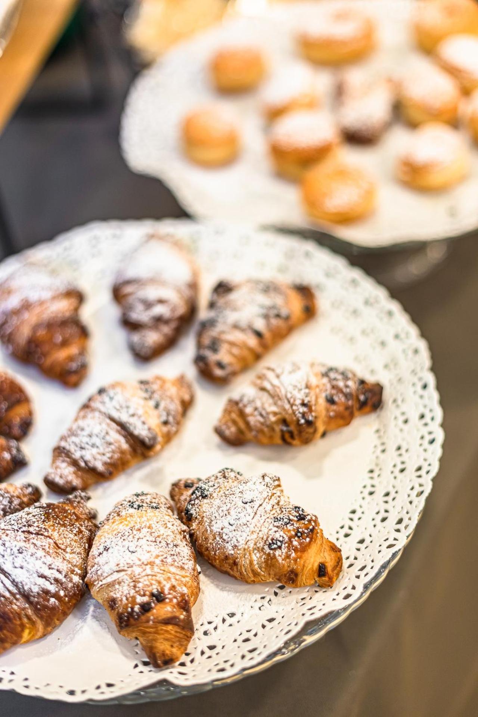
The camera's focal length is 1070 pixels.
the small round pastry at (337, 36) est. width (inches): 3.0
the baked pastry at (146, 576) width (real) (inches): 2.7
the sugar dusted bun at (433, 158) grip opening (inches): 2.6
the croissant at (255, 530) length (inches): 4.7
